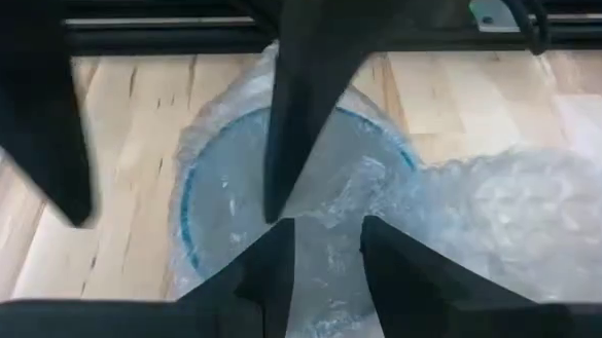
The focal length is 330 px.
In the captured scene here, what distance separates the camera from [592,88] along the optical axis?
0.295 meters

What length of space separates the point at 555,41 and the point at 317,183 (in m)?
0.334

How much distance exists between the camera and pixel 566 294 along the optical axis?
8.05 inches

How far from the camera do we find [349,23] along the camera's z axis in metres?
0.075

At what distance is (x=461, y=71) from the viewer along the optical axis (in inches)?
11.93

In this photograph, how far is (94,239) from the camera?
0.703 ft

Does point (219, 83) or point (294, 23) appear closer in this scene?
point (294, 23)

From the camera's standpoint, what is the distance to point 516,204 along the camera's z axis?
0.773 ft

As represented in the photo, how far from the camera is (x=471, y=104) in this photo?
28.3cm

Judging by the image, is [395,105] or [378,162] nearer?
[378,162]

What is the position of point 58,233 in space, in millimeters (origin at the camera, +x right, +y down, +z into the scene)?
(-160, 43, 216)

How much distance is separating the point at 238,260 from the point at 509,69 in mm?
329

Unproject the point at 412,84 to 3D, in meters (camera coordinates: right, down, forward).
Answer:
(0.097, -0.074, 0.293)

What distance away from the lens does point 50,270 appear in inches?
7.97

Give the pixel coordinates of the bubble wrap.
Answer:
(325, 227)

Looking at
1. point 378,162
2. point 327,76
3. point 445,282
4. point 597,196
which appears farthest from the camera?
point 597,196

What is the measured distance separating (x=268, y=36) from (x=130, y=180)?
174mm

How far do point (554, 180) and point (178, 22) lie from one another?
34.2cm
